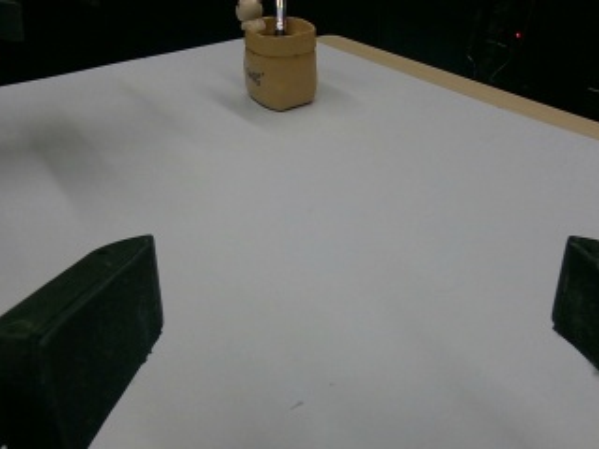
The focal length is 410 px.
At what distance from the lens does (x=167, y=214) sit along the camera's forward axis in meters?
0.303

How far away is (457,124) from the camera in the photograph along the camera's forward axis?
0.403m

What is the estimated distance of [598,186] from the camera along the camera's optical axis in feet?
1.027

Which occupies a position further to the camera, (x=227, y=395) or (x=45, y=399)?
(x=227, y=395)

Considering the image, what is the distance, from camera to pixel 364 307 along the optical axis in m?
0.231

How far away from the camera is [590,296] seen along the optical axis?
0.252 feet

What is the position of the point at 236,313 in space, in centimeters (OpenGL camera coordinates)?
(-3.5, -5.0, -23.1)

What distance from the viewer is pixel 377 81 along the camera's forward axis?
0.500 m

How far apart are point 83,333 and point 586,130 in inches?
20.26

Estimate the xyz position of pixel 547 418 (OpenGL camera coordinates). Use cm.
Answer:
(11.2, -8.8, -17.7)

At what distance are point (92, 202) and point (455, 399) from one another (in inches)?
11.12

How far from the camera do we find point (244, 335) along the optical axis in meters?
0.220

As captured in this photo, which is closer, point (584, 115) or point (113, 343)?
point (113, 343)

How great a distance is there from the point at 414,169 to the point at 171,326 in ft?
0.749

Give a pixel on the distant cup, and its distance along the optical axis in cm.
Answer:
[281,62], 40.3 cm

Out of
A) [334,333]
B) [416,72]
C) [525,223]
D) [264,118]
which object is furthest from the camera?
[416,72]

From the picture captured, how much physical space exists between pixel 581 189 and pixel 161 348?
1.061 ft

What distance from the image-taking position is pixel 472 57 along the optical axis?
5.531 ft
